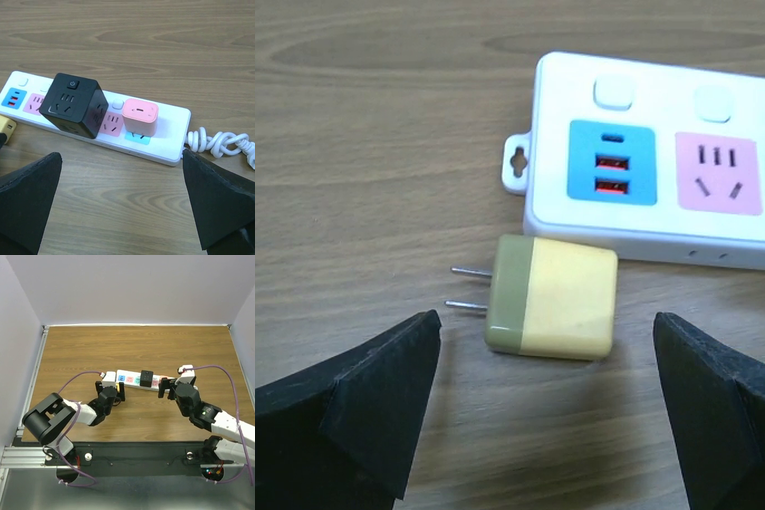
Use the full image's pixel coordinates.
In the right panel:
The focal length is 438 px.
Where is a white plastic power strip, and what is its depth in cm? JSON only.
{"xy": [667, 168], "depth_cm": 16.6}
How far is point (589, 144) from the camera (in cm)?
16.4
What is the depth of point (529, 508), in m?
0.156
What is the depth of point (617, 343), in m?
0.176
